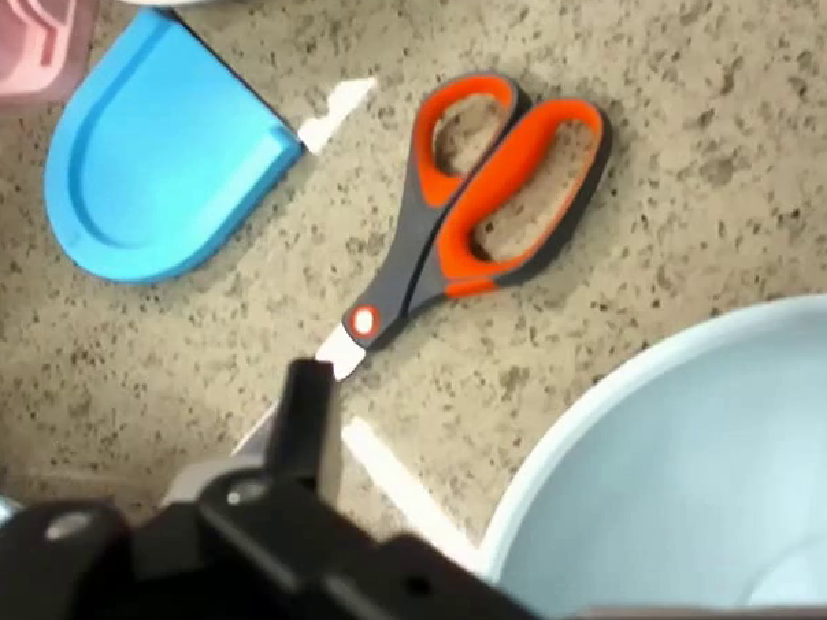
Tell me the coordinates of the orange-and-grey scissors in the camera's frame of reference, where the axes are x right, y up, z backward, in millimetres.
3, 12, -347
